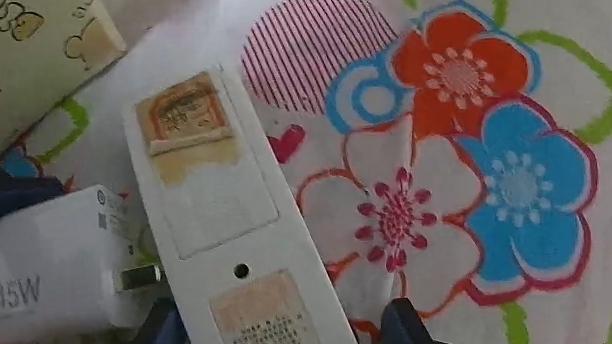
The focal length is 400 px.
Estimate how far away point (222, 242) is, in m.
0.115
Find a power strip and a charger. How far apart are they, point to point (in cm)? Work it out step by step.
Power strip: at (246, 252), depth: about 11.3 cm
Charger: at (56, 272), depth: about 11.3 cm
Offset in the image plane: about 6.2 cm
Depth offset = 11.3 - 11.3 = 0.0 cm
Straight-line distance = sqrt(offset in the image plane^2 + depth offset^2) = sqrt(6.2^2 + 0.0^2) = 6.2 cm
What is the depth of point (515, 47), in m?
0.145
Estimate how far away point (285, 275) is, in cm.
11.0
